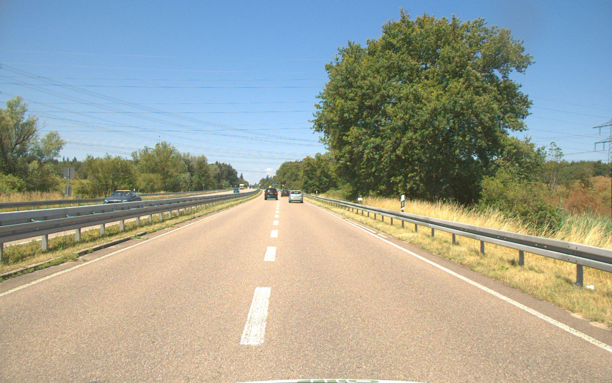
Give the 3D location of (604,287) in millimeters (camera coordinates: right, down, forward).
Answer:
(4487, 1444, 7878)

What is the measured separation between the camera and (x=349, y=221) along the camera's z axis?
25.6 meters

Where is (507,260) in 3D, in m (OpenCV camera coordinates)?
(4.04, 1.42, 10.58)

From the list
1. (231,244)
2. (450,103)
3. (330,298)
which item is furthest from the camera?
(450,103)

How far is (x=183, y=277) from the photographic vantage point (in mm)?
9001

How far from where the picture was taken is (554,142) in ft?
173

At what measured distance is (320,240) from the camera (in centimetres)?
1607

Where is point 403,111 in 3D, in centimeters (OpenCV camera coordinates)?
(680, -536, 3778)

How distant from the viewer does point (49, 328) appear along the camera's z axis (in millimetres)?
5746

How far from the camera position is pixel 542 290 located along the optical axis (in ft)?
25.4

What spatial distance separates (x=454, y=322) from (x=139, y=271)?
20.0ft

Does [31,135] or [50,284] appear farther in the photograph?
[31,135]

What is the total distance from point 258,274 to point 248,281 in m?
0.80

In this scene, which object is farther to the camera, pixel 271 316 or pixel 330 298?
pixel 330 298

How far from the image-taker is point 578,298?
23.2 ft

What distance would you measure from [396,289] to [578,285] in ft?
9.11

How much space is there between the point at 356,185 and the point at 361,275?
143ft

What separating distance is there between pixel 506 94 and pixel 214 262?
33894 mm

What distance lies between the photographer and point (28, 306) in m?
6.76

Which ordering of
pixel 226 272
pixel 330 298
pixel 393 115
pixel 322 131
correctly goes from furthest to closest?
pixel 322 131 > pixel 393 115 > pixel 226 272 > pixel 330 298

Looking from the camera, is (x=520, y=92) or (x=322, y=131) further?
(x=322, y=131)

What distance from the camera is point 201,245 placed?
14.2m

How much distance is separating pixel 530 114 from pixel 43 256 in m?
41.1
